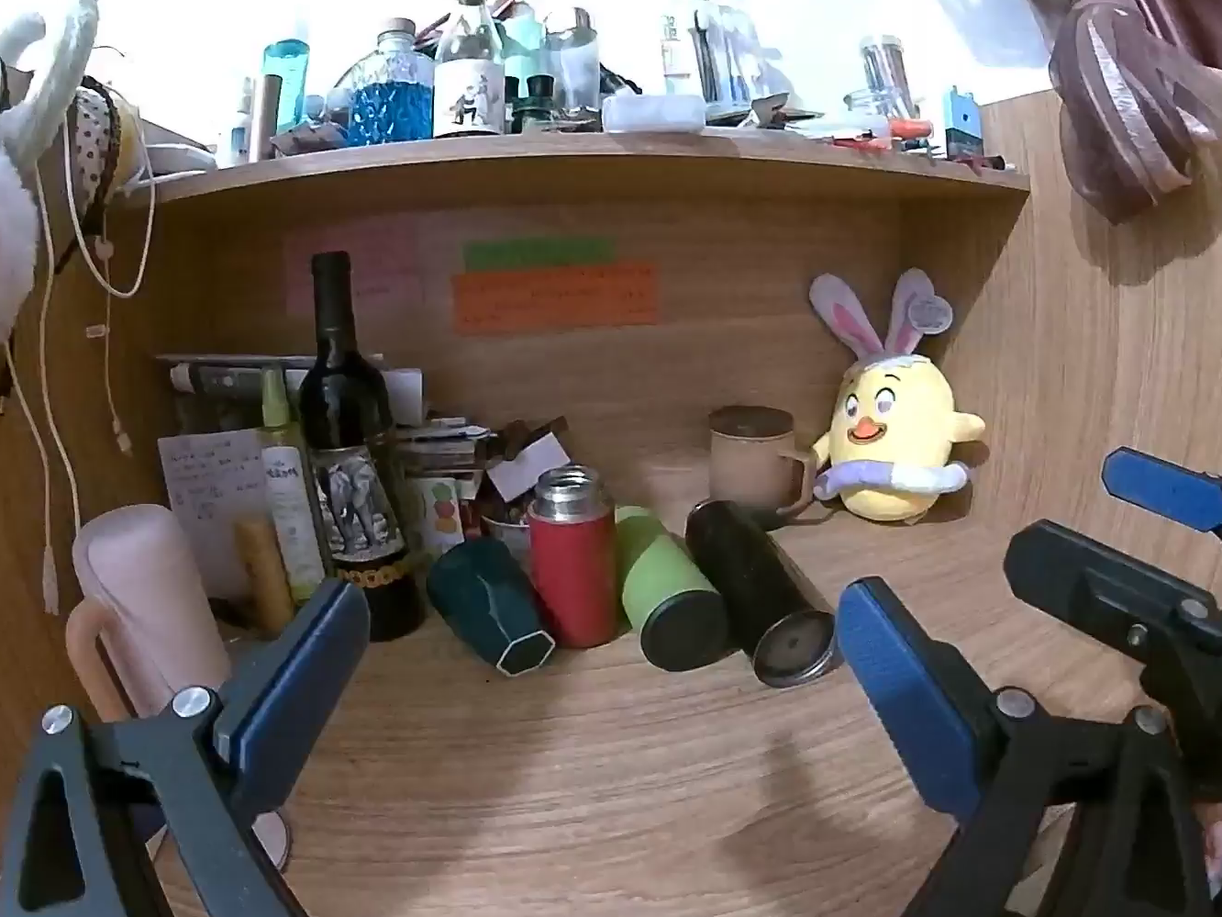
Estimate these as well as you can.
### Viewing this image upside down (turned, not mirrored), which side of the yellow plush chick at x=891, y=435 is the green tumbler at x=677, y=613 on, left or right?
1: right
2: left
1

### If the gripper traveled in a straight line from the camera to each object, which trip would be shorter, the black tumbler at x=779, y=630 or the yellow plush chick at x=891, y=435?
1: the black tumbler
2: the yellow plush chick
1

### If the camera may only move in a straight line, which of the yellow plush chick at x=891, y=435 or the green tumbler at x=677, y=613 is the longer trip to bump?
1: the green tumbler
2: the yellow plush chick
2

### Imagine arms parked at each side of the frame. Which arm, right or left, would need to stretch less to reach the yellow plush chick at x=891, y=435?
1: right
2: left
1

